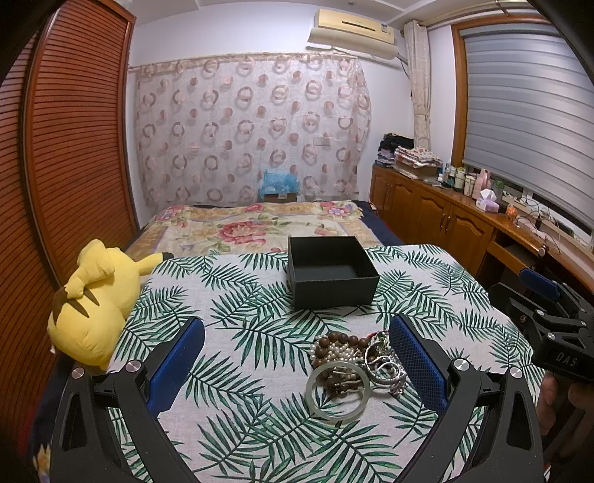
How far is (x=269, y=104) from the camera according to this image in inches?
68.83

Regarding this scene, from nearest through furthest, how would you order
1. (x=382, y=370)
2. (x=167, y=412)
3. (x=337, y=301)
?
(x=167, y=412)
(x=382, y=370)
(x=337, y=301)

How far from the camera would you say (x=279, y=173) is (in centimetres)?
209.0

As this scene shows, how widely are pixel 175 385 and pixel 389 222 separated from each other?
2211mm

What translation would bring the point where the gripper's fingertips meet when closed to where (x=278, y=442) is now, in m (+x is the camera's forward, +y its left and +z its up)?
(0.041, 0.018, -0.156)

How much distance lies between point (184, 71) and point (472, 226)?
259.1 centimetres

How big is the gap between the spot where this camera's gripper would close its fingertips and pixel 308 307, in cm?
21.2

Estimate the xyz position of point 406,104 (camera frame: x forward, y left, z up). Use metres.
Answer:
(1.865, -1.176, 1.585)

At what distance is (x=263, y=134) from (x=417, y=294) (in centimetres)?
198.4

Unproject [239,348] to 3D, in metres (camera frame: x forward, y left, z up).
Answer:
(0.273, 0.075, -0.125)

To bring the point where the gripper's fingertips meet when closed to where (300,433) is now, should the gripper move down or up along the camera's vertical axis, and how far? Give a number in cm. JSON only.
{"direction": "down", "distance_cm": 15.1}

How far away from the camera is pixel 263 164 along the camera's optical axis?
2.033 metres

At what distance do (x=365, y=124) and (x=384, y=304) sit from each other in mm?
2162

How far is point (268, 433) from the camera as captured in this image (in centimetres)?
18.0

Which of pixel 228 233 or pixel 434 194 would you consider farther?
pixel 434 194

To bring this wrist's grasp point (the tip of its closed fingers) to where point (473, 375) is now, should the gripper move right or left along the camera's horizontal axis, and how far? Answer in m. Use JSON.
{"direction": "right", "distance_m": 0.062}

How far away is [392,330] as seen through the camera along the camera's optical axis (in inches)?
4.20

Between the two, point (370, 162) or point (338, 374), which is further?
point (370, 162)

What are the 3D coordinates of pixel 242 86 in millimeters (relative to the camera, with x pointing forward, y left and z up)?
(1611, 491, 1494)

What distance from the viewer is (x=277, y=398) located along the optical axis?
0.713 ft

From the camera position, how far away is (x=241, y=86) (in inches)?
63.40

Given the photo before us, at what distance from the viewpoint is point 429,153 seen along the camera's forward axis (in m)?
1.631

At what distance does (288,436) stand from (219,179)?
2153mm

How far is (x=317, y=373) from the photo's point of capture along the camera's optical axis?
0.228m

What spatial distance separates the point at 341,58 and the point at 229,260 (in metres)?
2.263

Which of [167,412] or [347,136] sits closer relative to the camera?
[167,412]

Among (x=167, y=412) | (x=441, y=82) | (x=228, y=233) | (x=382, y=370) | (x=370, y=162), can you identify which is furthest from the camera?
(x=370, y=162)
